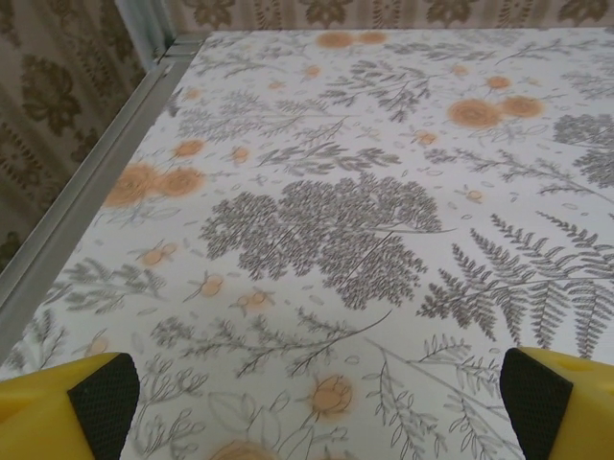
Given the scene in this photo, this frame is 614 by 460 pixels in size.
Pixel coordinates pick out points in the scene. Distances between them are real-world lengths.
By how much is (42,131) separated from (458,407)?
0.385 meters

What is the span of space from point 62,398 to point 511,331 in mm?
197

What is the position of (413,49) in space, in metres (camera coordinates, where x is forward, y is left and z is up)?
(0.380, -0.105, 0.186)

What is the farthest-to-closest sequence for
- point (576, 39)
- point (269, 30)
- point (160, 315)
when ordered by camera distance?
point (269, 30) > point (576, 39) > point (160, 315)

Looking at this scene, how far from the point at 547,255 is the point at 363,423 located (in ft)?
0.479

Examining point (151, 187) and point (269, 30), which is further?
point (269, 30)

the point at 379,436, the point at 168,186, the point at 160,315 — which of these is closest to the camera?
the point at 379,436

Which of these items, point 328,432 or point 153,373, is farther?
point 153,373

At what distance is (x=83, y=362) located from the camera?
8.4 cm

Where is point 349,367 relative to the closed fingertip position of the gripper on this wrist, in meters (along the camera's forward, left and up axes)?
(0.094, -0.018, -0.035)

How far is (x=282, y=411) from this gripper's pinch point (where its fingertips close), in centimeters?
9.9

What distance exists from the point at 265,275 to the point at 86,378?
0.150 metres

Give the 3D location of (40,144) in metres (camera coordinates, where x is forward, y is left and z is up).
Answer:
(0.328, 0.239, 0.077)

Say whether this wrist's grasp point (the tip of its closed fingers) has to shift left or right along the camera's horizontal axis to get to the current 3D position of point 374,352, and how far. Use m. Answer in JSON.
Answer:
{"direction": "right", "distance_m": 0.031}

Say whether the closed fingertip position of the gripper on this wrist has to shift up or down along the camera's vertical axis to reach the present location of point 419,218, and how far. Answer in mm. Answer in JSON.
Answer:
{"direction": "up", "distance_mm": 42}

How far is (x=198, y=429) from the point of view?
0.573 ft

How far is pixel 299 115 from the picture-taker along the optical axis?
323mm

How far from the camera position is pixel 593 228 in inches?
9.02

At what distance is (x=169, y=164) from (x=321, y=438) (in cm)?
22.6

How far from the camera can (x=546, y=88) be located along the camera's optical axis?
1.059ft

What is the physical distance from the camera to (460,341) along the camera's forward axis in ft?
0.630

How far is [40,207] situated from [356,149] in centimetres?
28.1

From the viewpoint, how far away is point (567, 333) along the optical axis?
0.191m

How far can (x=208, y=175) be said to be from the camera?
0.930 feet

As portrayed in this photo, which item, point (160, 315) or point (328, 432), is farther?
point (160, 315)

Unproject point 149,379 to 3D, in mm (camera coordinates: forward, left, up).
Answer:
(191, 83, -77)

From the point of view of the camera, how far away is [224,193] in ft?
0.888
